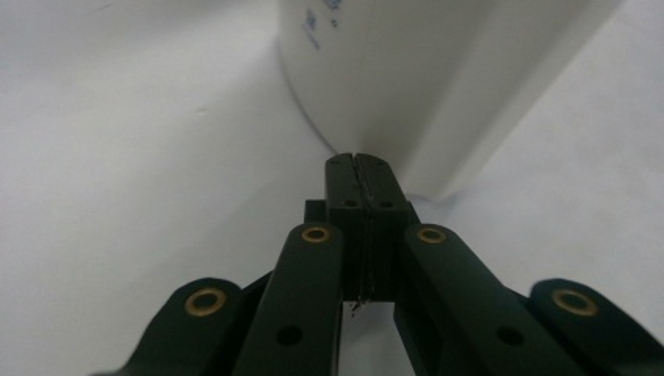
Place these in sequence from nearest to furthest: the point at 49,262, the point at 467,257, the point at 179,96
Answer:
the point at 467,257, the point at 49,262, the point at 179,96

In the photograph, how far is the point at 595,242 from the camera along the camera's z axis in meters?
0.119

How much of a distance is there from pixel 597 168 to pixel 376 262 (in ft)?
0.362

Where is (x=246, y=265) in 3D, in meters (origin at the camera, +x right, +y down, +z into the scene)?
(-0.026, 0.024, 0.104)

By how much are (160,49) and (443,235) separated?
129 mm

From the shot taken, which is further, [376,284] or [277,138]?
[277,138]

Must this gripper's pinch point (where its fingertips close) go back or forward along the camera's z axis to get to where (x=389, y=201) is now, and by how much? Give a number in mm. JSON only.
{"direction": "back", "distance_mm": 32}

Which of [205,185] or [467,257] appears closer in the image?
[467,257]

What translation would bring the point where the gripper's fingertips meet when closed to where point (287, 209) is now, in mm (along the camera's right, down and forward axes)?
(-25, 5, 1)

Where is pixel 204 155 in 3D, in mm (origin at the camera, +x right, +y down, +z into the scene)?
(-44, -11, 117)

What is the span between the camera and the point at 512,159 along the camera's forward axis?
0.130 meters

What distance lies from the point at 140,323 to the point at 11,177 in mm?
65

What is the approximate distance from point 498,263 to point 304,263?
0.254 ft

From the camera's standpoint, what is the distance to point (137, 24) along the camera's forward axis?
0.139 metres

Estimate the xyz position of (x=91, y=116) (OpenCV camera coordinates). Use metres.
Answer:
(-0.085, -0.025, 0.119)

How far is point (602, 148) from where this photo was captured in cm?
13.7

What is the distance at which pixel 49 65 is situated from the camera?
12.6 cm

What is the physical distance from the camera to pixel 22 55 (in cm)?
12.7

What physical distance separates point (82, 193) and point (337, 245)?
0.090m

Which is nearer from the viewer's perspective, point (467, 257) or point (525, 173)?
point (467, 257)

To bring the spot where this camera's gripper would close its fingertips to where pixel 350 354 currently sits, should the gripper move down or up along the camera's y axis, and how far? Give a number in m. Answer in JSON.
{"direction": "down", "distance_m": 0.045}

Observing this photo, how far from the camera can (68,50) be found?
130mm

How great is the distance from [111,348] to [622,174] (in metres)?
0.185

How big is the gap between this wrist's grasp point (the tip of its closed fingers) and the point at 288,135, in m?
0.036

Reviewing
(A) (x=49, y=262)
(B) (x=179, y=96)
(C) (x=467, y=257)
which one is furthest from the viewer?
(B) (x=179, y=96)

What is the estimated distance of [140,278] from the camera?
99 mm

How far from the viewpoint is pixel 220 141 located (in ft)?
0.394
